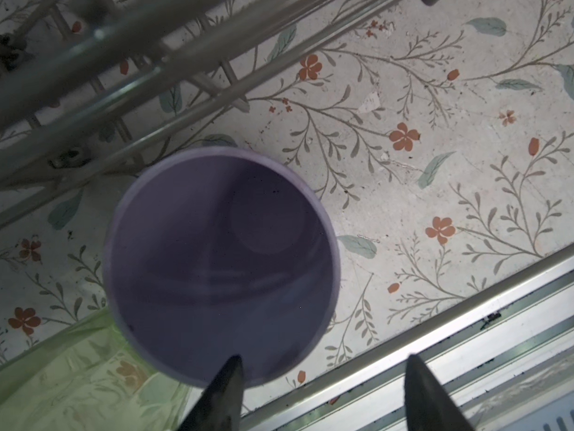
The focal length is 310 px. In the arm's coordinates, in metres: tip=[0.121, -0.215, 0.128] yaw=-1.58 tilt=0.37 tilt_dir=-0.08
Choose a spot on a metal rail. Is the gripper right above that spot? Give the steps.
Metal rail: at (553, 302)
Going straight down, the gripper lands at: (319, 349)
Gap right in the image ≈ 0.170 m
Gap up in the image ≈ -0.032 m (as if seen from straight overhead; perspective puts the point's pixel above the landing spot)
Image right, in the arm's axes = (cos(yaw), sin(yaw)) = (cos(-1.58), sin(-1.58)) = (-0.009, -1.000)
Image up, in the arm's axes = (-sin(yaw), cos(yaw)) = (1.000, -0.009)
Move = gap right · image right + gap up · image up = 0.170 · (-0.009, -1.000) + (-0.032) · (1.000, -0.009) = (-0.034, -0.170) m
Target = tip + move = (0.121, -0.215) + (-0.034, -0.170) = (0.087, -0.385) m
Length of the move = √((-0.034)² + (-0.170)²) = 0.173 m
Lined up (within 0.02 m)? 0.173 ≥ 0.02, so no
